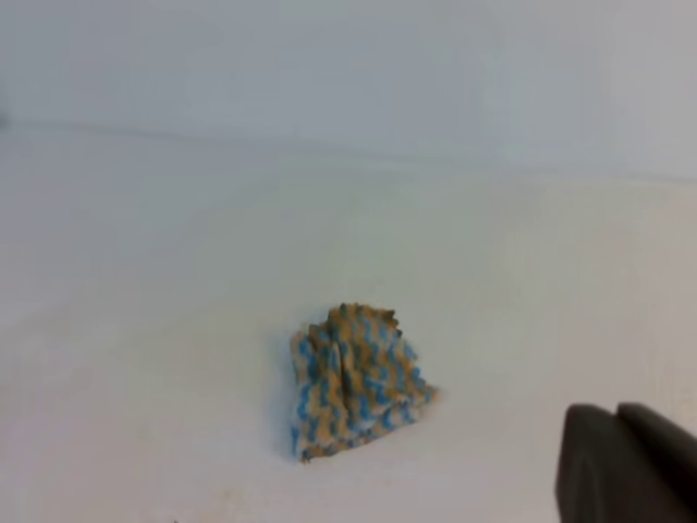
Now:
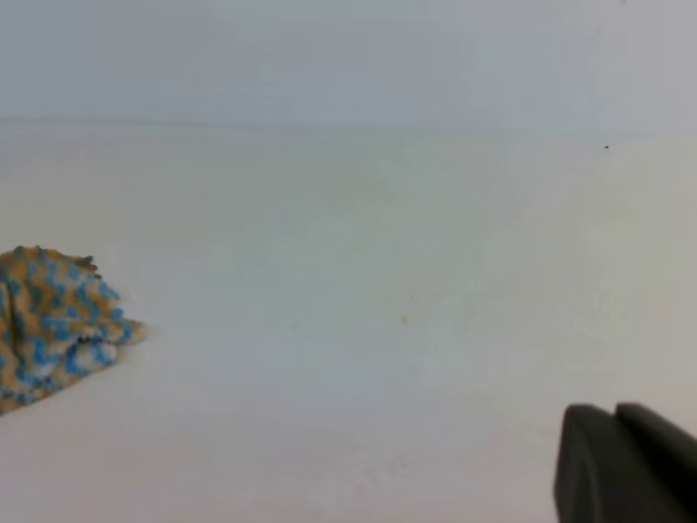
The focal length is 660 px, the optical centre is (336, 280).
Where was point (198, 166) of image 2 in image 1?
[480, 216]
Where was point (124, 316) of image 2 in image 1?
[422, 377]
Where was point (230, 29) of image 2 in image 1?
[523, 85]
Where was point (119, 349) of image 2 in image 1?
[420, 409]
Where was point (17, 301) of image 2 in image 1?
[346, 360]
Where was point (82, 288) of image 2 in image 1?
[391, 349]
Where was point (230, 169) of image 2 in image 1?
[509, 221]
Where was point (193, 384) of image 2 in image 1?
[478, 454]
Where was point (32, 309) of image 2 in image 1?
[355, 367]
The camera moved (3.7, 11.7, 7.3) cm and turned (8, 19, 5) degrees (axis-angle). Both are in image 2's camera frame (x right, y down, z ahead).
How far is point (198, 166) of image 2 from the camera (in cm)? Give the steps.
In image 1: (480, 216)
Lens distortion: small
With the camera's turn undone = (480, 216) rotated by (-8, -19, -5) degrees = (256, 307)
Parallax in y = 307 - 166 = 141 px
Pixels from centre = 307 - 280 = 27 px
Depth = (focal length × move down - pixels from centre × move ahead) / parallax = (660 × 11.7 - 27 × 7.3) / 141 = (7722 - 197.1) / 141 = 7524.9 / 141 = 53.4 cm
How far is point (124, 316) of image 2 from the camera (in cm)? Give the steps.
In image 1: (422, 377)
Lens distortion: small
With the camera's turn undone = (422, 377) rotated by (-8, -19, -5) degrees = (213, 478)
Parallax in y = 478 - 316 = 162 px
Pixels from centre = 478 - 280 = 198 px
Depth = (focal length × move down - pixels from centre × move ahead) / parallax = (660 × 11.7 - 198 × 7.3) / 162 = (7722 - 1445.4) / 162 = 6276.6 / 162 = 38.7 cm
